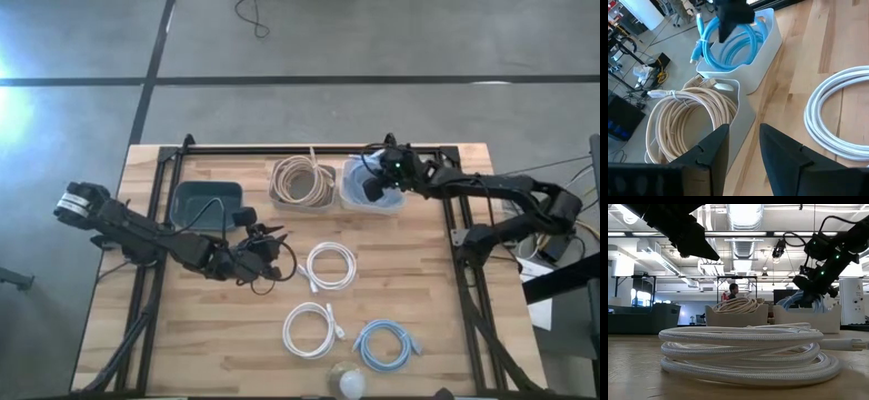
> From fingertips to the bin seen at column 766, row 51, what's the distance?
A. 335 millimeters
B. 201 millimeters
A
